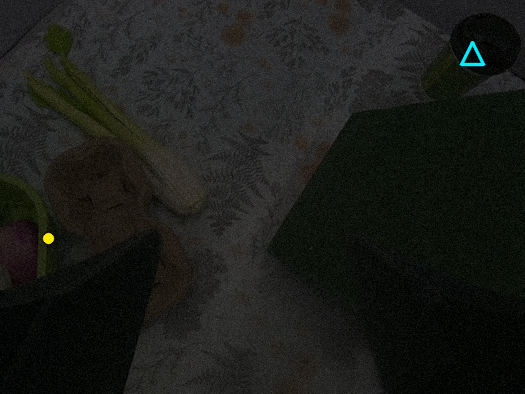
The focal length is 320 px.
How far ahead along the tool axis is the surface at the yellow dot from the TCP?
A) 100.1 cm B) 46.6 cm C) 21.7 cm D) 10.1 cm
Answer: D) 10.1 cm
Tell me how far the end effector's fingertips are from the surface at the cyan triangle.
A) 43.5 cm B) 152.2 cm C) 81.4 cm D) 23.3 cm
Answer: A) 43.5 cm
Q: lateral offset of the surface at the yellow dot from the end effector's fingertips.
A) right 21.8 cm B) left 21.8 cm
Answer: B) left 21.8 cm
